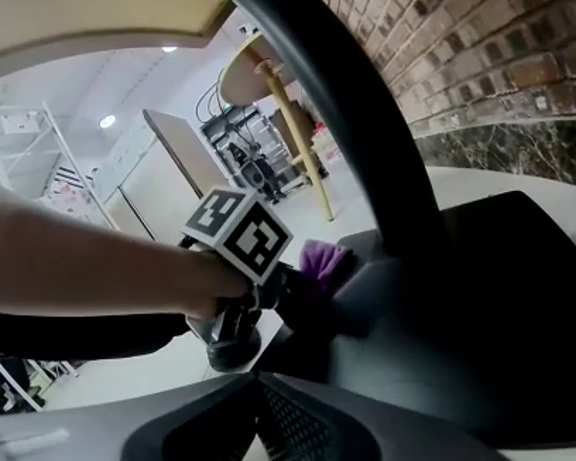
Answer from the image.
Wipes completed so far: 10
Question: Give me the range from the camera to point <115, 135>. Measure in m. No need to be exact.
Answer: Its depth is about 3.78 m.

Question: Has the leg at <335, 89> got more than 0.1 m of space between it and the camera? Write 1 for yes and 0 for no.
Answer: 1

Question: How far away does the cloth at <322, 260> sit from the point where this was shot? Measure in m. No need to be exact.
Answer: That's 0.31 m.

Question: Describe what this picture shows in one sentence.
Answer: A tilted wide-angle view shows a person's arm with a hand-held gripper bearing a black-and-white marker cube, next to a purple cloth and a smooth black object, with a brick-patterned wall behind.

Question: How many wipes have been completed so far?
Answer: 10 wipes

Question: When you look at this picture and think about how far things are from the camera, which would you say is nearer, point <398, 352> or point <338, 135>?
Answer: Point <398, 352>, I think.

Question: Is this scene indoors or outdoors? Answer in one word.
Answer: Indoors

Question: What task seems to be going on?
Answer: Wiping a black surface

